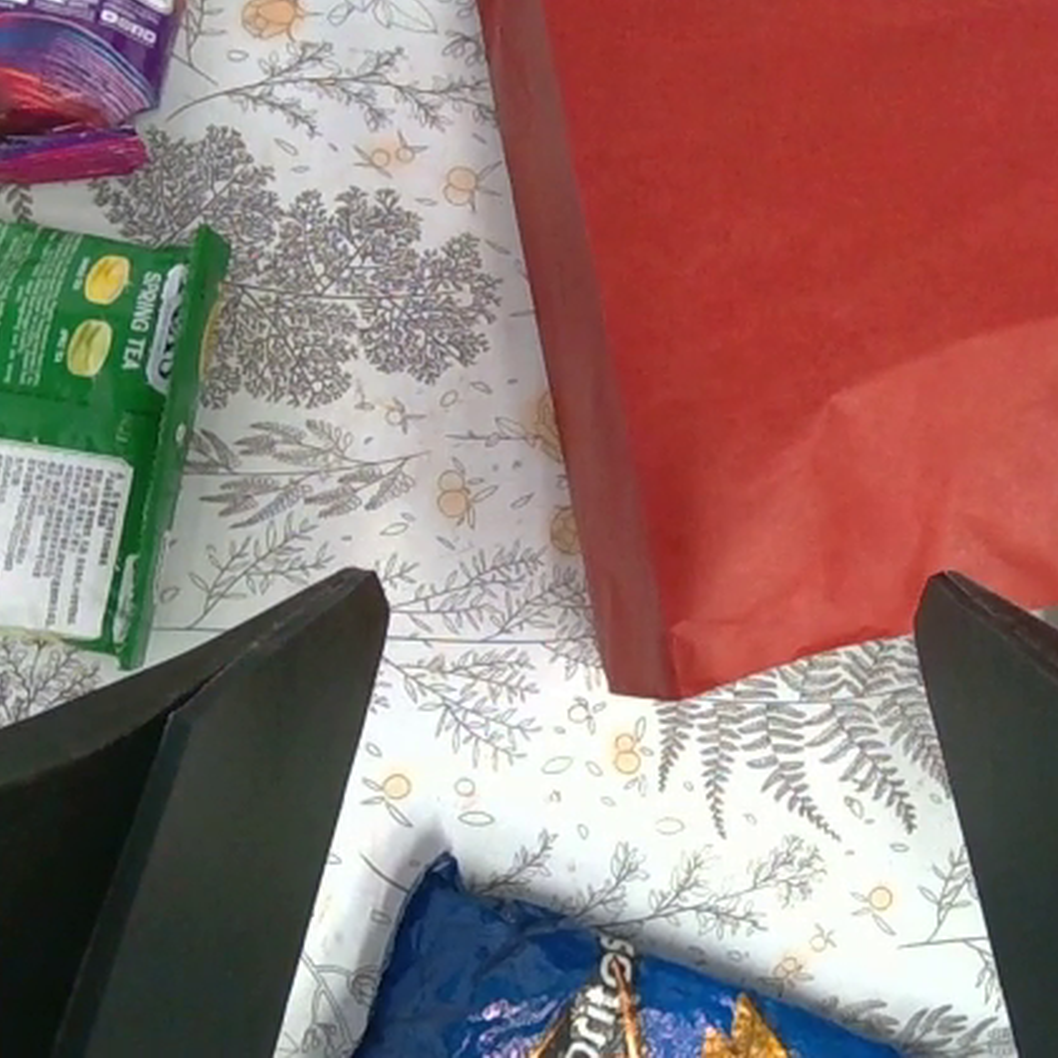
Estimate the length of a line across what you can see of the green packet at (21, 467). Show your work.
Physical size: about 12.6 cm
Edge pixels: (6, 627), (45, 229)
Apparent size = sqrt((45 - 6)^2 + (627 - 229)^2) = 400 px
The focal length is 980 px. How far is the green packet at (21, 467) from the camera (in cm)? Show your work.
Distance = focal length * physical size / apparent size = 980 * 12.6 / 400 = 30.9 cm
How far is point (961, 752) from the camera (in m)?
0.131
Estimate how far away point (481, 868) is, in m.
0.326
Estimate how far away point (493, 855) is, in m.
0.328
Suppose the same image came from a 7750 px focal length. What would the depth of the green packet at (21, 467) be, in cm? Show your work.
Distance = focal length * physical size / apparent size = 7750 * 12.6 / 400 = 244.1 cm
